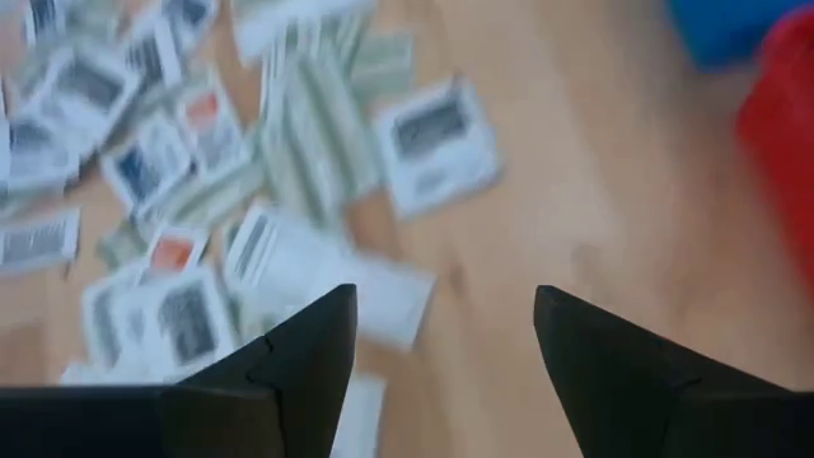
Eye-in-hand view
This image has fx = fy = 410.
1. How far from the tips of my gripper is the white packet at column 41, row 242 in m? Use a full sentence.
The distance separating the white packet at column 41, row 242 from the fingertips is 0.275 m.
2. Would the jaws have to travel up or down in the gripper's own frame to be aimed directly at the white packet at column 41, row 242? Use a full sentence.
To aim directly at the white packet at column 41, row 242, the end effector must shift, in its own frame, down.
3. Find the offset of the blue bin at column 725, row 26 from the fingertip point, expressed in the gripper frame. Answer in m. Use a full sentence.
I can touch the blue bin with my fingertips by moving 0.104 m to the right, 0.073 m up and 0.068 m forward.
